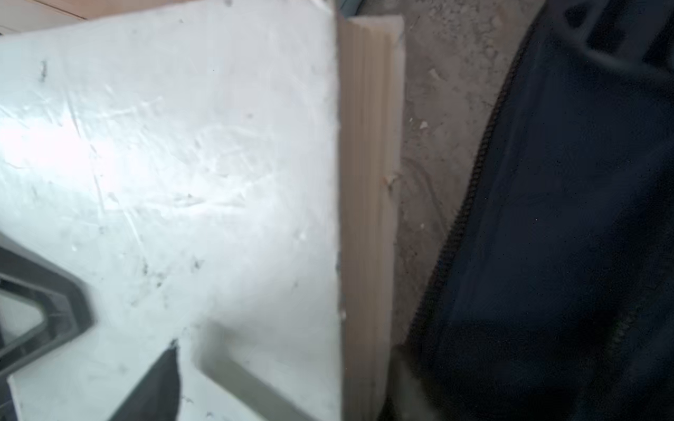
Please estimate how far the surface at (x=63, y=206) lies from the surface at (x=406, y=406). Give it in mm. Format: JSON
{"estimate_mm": 107}
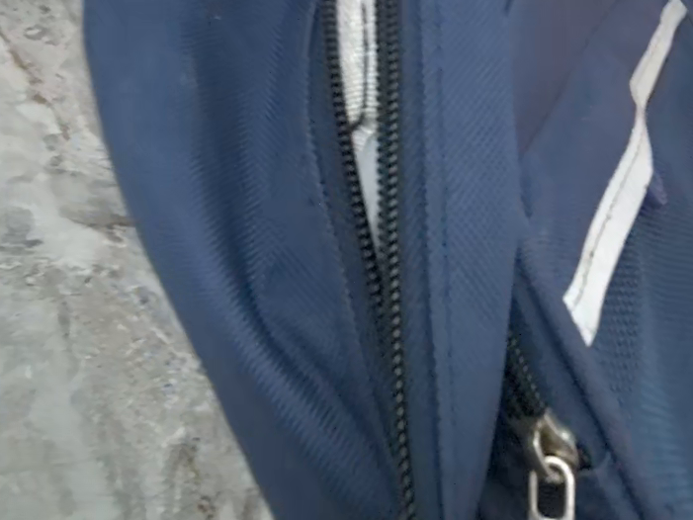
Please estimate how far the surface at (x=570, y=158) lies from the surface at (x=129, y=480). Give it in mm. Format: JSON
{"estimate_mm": 139}
